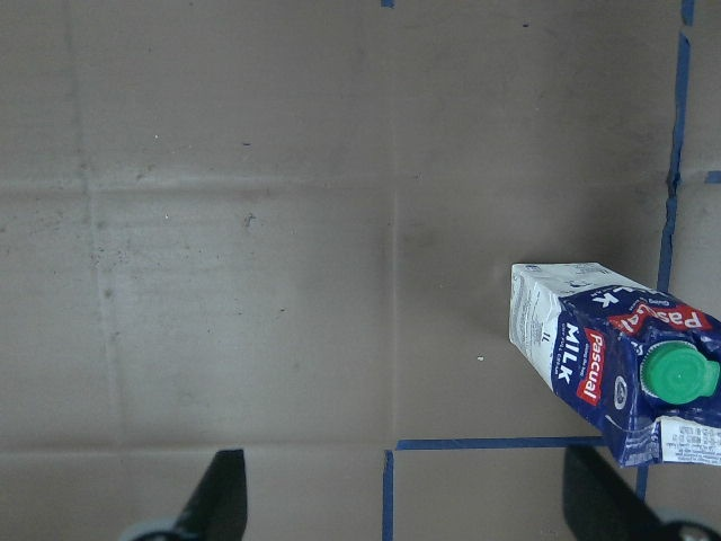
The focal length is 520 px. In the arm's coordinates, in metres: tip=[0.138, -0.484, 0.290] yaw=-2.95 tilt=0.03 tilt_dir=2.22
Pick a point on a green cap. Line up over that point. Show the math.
Green cap: at (677, 374)
Spot straight below the gripper: (375, 296)
Offset right in the picture ≈ 0.148 m
Offset up in the picture ≈ -0.011 m
Picture right, in the arm's axes = (cos(yaw), sin(yaw)) = (cos(-2.95), sin(-2.95)) = (-0.982, -0.190)
Picture up, in the arm's axes = (-sin(yaw), cos(yaw)) = (0.190, -0.982)
Move = offset right × picture right + offset up × picture up = 0.148 × (-0.982, -0.190) + (-0.011) × (0.190, -0.982) = (-0.147, -0.017) m
Goal = tip + move = (0.138, -0.484) + (-0.147, -0.017) = (-0.009, -0.501) m
Length of the move = √((-0.147)² + (-0.017)²) = 0.148 m
Lined up already (within 0.02 m)? 0.148 ≥ 0.02, so no
